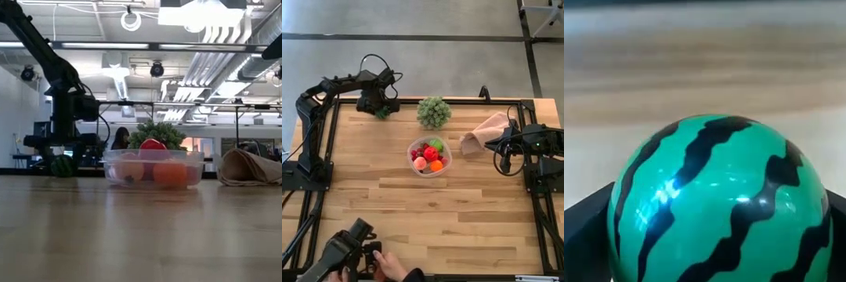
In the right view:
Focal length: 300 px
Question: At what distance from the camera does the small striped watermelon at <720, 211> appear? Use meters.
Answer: 0.063 m

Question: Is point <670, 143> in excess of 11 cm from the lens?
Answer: no

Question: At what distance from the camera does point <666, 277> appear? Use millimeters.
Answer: 64 mm

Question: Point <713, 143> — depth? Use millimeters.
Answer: 68 mm

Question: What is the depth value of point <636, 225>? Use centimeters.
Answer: 6.6 cm

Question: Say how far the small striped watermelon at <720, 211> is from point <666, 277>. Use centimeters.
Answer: 1.9 cm

